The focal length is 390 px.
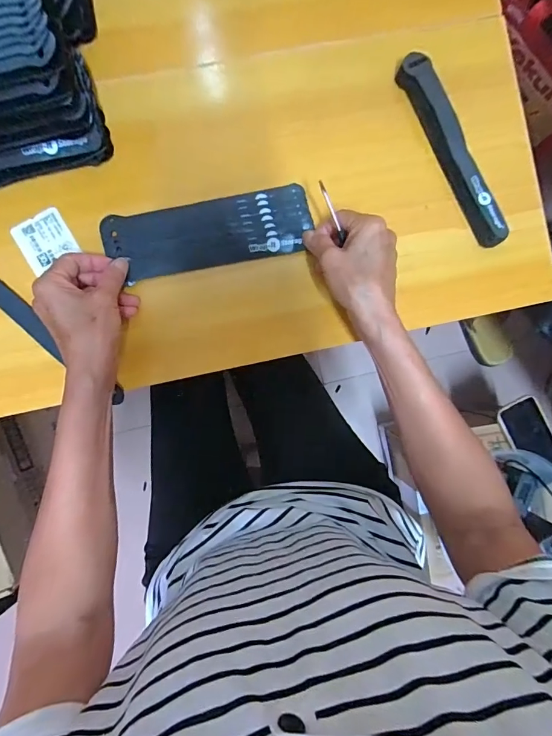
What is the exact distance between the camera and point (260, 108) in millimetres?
385

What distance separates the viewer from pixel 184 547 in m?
0.411

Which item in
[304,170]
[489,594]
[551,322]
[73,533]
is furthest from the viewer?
[551,322]

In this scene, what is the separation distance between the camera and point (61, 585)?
28.4 centimetres

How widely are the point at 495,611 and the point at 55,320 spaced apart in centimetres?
38.2

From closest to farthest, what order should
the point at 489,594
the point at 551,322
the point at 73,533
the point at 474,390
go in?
the point at 489,594, the point at 73,533, the point at 551,322, the point at 474,390

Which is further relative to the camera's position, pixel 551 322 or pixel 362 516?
pixel 551 322

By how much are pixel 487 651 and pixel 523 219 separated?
15.23 inches

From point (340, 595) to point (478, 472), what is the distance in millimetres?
154

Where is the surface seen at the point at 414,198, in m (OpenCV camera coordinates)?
(0.141, -0.173, 0.397)

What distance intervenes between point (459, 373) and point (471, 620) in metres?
0.793

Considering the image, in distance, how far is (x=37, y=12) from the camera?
0.879 feet

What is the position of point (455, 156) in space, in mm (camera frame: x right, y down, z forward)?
(177, -209, 384)

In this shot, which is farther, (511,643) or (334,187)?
(334,187)

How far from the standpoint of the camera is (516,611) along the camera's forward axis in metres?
0.236

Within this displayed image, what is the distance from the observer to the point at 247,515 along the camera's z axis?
40.6 centimetres

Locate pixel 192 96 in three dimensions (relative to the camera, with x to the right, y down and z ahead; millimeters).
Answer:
(-82, -268, 383)

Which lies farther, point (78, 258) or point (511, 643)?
point (78, 258)

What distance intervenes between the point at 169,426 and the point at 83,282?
0.206 meters

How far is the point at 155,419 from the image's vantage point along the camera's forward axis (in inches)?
19.24

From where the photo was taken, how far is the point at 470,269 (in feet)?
1.319

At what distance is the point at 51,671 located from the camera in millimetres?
264

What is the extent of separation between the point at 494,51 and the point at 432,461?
1.366ft
